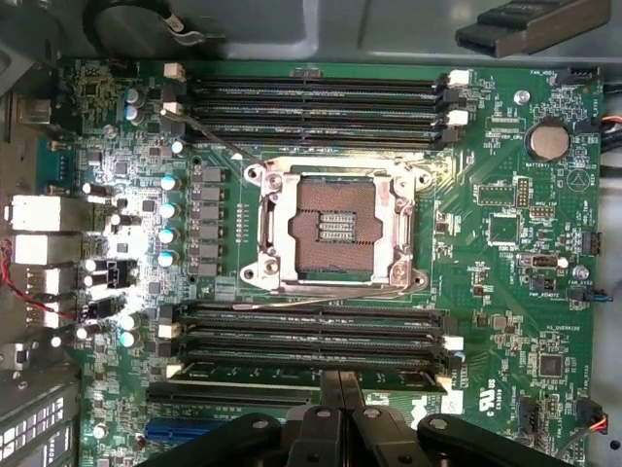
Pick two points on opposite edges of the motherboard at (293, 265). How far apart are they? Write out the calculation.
True size: about 29.0 cm
Endpoints: (79, 263), (595, 268)
Apparent size = sqrt((595 - 79)^2 + (268 - 263)^2) = 516 px
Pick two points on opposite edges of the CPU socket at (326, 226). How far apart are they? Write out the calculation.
True size: about 8.4 cm
Endpoints: (257, 224), (412, 230)
Apparent size = sqrt((412 - 257)^2 + (230 - 224)^2) = 155 px
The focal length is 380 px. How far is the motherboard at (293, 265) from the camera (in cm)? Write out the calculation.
Depth = focal length * true size / apparent size = 380 * 29.0 / 516 = 21.4 cm
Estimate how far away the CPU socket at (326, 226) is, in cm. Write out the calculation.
Depth = focal length * true size / apparent size = 380 * 8.4 / 155 = 20.6 cm
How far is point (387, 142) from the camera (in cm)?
20.9
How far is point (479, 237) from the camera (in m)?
0.21
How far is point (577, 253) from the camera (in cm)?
20.8
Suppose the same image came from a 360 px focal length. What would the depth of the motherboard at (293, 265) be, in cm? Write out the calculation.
Depth = focal length * true size / apparent size = 360 * 29.0 / 516 = 20.2 cm
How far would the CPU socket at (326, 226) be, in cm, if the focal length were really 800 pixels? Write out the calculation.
Depth = focal length * true size / apparent size = 800 * 8.4 / 155 = 43.4 cm
